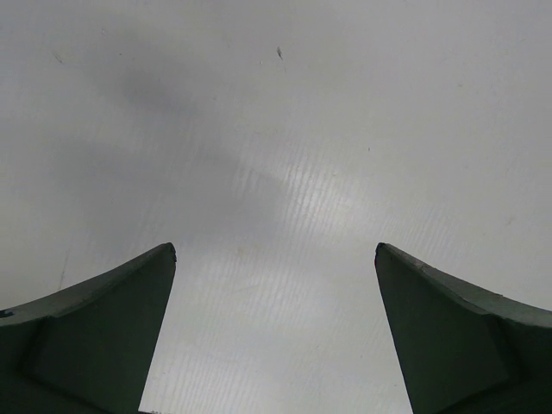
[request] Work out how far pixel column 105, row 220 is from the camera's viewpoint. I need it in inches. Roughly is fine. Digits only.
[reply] 8
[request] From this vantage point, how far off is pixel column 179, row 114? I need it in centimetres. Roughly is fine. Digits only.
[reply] 21
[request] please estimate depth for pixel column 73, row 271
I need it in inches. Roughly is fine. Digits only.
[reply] 9
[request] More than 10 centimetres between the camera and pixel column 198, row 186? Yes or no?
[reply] Yes
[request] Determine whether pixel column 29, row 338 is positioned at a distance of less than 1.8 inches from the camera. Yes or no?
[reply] No
